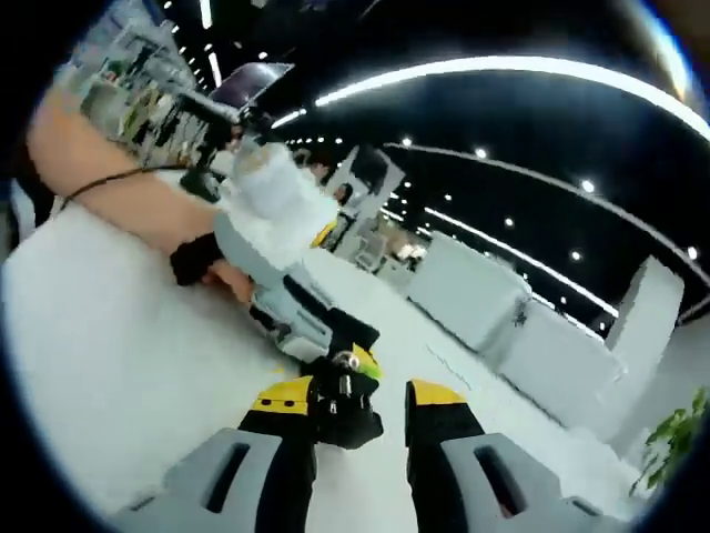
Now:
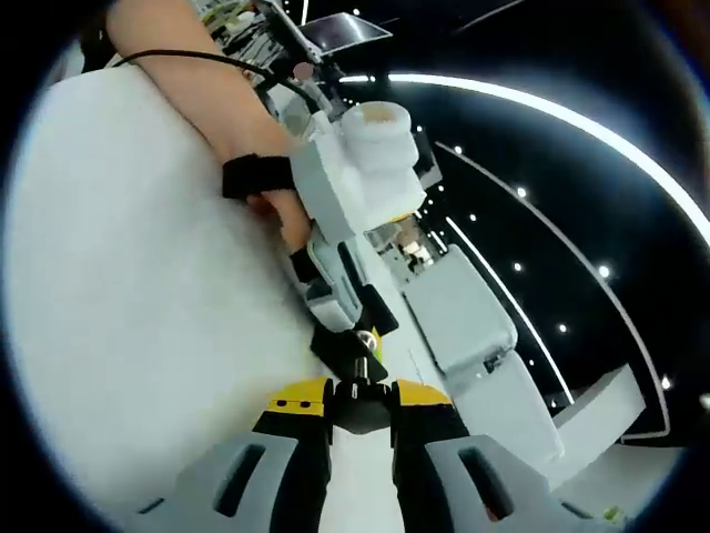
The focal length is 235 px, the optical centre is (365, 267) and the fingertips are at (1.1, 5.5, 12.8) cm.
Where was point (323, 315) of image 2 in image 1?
[294, 352]
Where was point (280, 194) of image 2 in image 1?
[219, 265]
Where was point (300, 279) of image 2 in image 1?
[268, 329]
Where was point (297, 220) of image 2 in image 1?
[240, 279]
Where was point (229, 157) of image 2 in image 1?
[171, 251]
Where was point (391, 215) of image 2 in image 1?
[304, 244]
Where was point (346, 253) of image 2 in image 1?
[299, 289]
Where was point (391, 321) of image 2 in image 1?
[369, 333]
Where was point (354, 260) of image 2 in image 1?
[311, 291]
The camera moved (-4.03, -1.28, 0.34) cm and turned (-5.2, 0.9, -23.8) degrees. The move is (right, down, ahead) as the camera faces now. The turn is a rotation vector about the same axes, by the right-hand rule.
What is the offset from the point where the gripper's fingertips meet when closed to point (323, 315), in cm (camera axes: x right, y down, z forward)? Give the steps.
Match in image 1: (294, 352)
Lens distortion: too large to triangulate
Depth ≈ 15.6 cm
Right of the camera ≈ -2.9 cm
Down from the camera ≈ 3.3 cm
From the fingertips = (right, down, depth) − fingertips = (-2.9, 3.3, 15.6) − (1.1, 5.5, 12.8) = (-4.0, -2.2, 2.8) cm
Would closing now pinch that exact spot? no
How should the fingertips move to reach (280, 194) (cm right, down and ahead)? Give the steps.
Match in image 1: (219, 265)
Lens distortion: too large to triangulate
Depth ≈ 13.5 cm
Right of the camera ≈ -5.4 cm
Down from the camera ≈ -4.5 cm
From the fingertips = (right, down, depth) − fingertips = (-5.4, -4.5, 13.5) − (1.1, 5.5, 12.8) = (-6.5, -10.0, 0.7) cm
Would closing now pinch that exact spot? no
